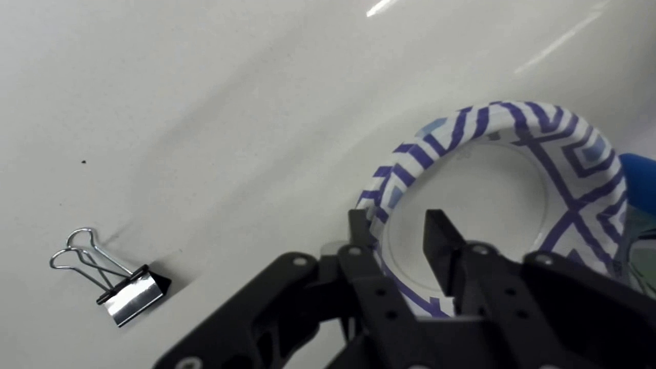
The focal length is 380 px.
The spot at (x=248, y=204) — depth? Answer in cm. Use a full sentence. The spot at (x=248, y=204) sits 20.8 cm from the camera.
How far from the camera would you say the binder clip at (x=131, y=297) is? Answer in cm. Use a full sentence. The depth of the binder clip at (x=131, y=297) is 20.5 cm.
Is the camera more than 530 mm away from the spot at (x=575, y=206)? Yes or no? No
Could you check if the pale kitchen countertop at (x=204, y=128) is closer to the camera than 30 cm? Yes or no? Yes
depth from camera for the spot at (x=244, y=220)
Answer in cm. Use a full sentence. The estimated depth of the spot at (x=244, y=220) from the camera is 21.1 cm.
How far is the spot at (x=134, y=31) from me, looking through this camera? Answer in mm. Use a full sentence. The spot at (x=134, y=31) is at a depth of 170 mm.
